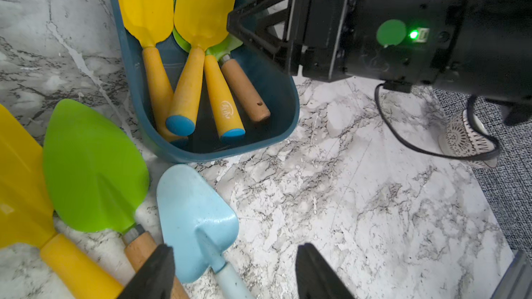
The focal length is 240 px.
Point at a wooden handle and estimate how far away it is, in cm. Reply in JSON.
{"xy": [241, 85], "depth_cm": 25.6}
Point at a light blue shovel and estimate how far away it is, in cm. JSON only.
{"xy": [199, 222], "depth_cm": 21.4}
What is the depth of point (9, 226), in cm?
16.1
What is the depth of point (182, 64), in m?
0.271
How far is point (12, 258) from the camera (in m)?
0.163
